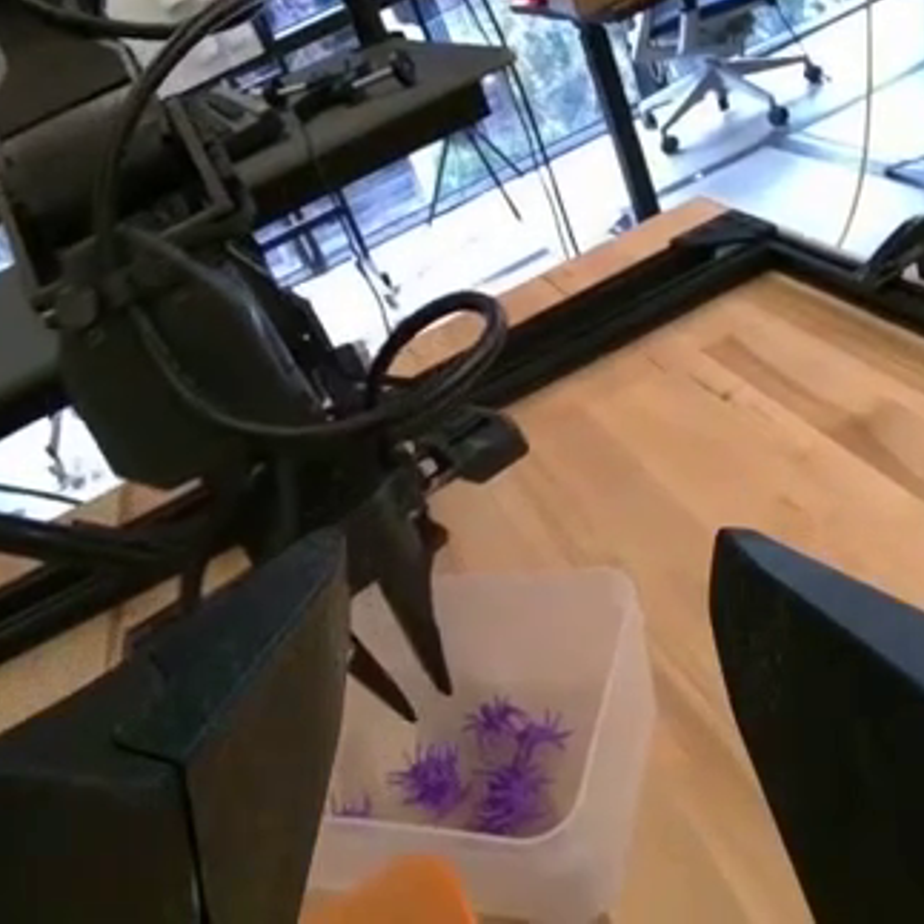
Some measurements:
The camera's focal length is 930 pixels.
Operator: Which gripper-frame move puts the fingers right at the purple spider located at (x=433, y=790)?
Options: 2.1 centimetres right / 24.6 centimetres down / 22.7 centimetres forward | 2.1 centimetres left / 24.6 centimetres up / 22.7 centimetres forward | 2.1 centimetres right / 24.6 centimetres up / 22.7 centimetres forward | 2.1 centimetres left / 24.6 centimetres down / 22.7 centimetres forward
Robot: 2.1 centimetres left / 24.6 centimetres down / 22.7 centimetres forward
